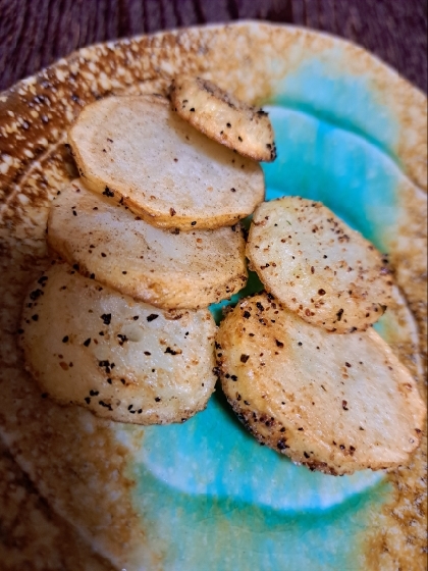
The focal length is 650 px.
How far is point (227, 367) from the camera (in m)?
0.156
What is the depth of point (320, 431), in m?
0.153
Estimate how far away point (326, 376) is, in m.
0.161
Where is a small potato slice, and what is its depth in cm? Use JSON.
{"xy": [318, 390], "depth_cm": 15.8}
